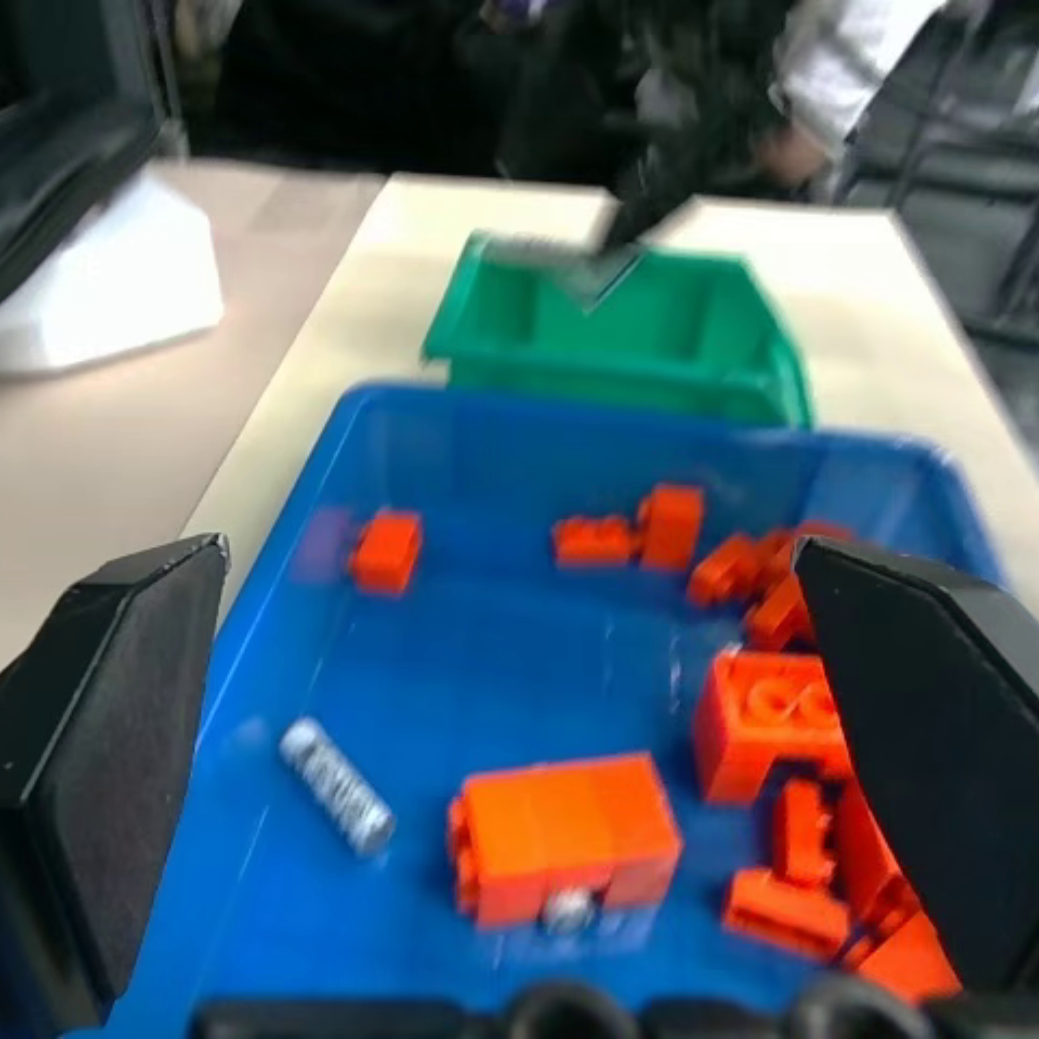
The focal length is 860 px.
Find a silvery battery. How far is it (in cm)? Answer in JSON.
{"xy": [340, 788], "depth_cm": 25.3}
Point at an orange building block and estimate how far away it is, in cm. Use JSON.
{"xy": [542, 832], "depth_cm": 22.5}
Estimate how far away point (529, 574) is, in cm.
33.7
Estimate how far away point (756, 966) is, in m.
0.23
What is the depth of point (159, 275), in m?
0.47
